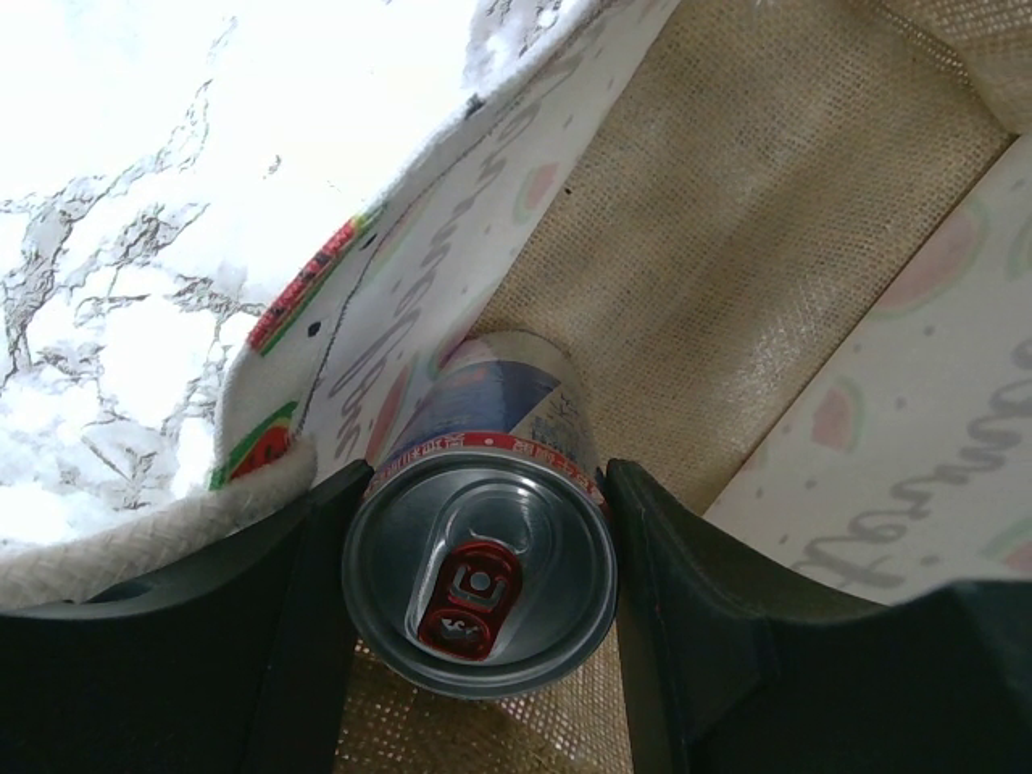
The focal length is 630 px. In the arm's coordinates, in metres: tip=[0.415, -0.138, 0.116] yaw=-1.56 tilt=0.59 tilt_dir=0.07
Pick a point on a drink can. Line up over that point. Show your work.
Drink can: at (481, 557)
Where the gripper would land: (491, 474)
Offset right in the image ≈ 0.001 m
Offset up in the image ≈ 0.000 m
Image right, in the arm's axes = (cos(yaw), sin(yaw)) = (cos(-1.56), sin(-1.56)) = (0.011, -1.000)
Image up, in the arm's axes = (-sin(yaw), cos(yaw)) = (1.000, 0.011)
Move = offset right × image right + offset up × image up = 0.001 × (0.011, -1.000) + 0.000 × (1.000, 0.011) = (0.000, -0.001) m
Goal = tip + move = (0.415, -0.138) + (0.000, -0.001) = (0.415, -0.139) m
Length of the move = √(0.000² + (-0.001)²) = 0.001 m
Lined up already (within 0.02 m)? 0.001 < 0.02, so yes
